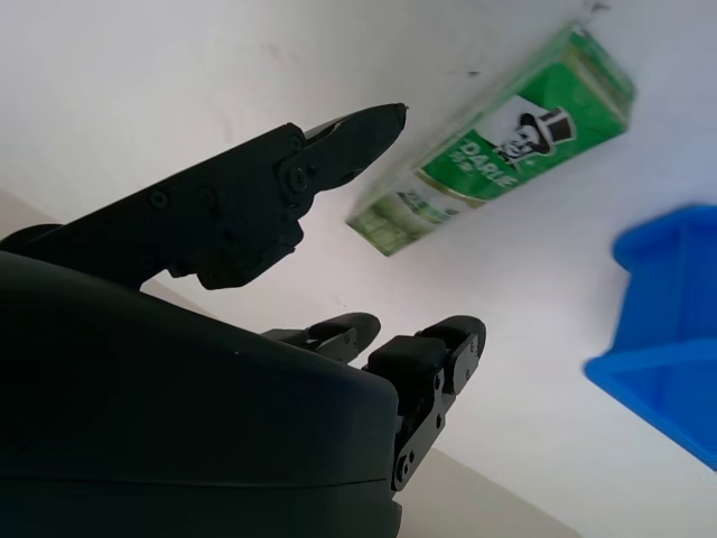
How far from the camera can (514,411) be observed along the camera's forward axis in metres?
0.34

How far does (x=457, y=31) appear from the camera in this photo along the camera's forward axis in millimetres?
159

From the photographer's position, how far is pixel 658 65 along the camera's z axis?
0.439 feet

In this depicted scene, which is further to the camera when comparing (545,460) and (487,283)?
(545,460)

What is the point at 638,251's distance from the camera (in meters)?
0.17

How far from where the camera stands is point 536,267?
22.2 cm

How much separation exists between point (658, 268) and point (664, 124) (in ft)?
0.16

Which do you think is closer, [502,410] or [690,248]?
[690,248]

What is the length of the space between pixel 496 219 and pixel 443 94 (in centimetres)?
6.5

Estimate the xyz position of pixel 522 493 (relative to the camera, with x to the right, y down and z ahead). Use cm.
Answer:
(16.4, 23.6, 46.2)

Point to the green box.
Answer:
[500, 140]

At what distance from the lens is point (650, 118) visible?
0.476 feet

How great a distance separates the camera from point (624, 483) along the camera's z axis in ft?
1.09

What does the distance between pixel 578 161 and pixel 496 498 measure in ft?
1.41

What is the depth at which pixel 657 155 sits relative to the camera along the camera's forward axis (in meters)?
0.15

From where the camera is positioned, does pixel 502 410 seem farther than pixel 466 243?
Yes

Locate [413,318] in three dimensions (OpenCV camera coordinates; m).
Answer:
(0.033, 0.035, 0.315)

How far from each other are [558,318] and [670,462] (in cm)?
14.2
